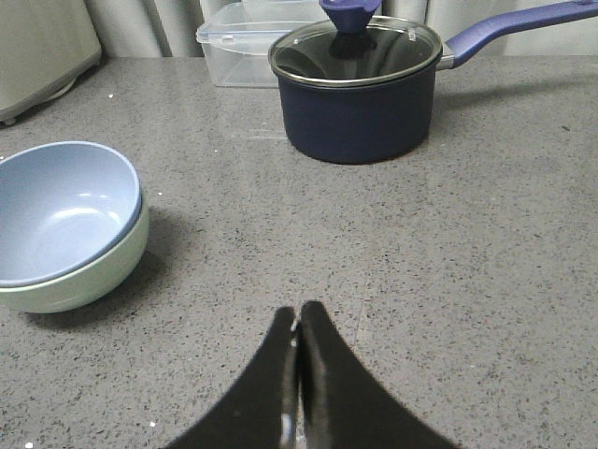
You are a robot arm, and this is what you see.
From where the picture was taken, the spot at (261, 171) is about 468 millimetres away.
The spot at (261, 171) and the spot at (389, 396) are 404 millimetres apart.
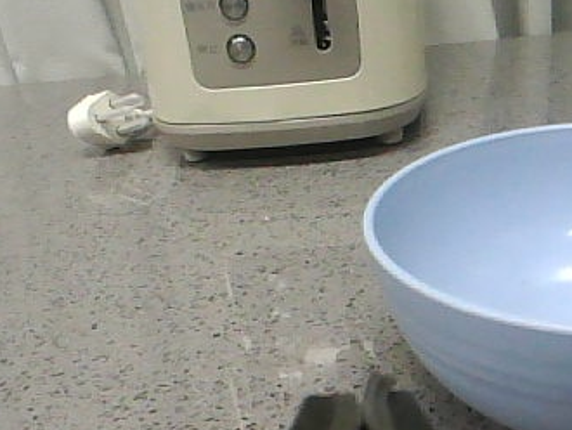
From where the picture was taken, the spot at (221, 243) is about 368 millimetres away.
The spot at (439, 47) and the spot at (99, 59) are 267 millimetres apart.
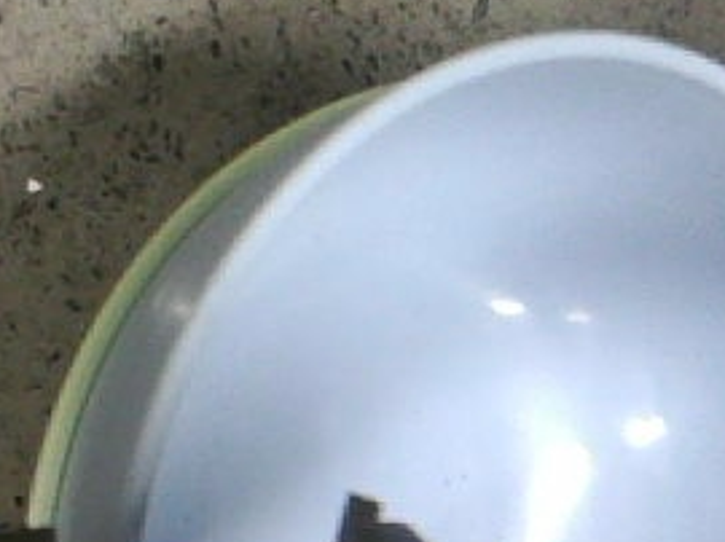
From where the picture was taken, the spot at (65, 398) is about 161 millimetres away.
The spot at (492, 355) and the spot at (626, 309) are 22 millimetres apart.
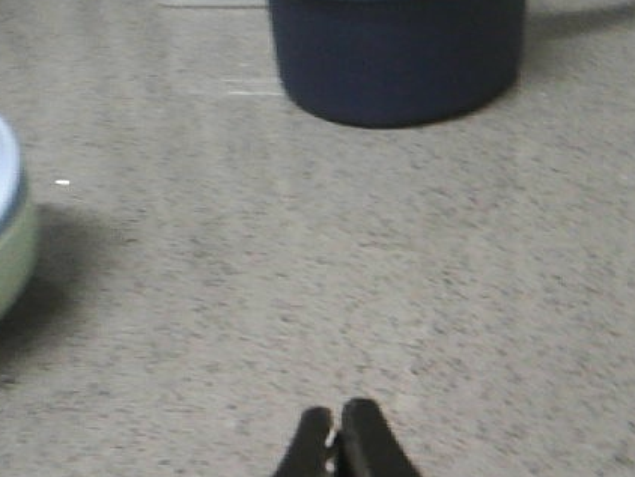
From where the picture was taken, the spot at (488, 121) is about 435 millimetres away.
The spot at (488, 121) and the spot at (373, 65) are 77 millimetres apart.
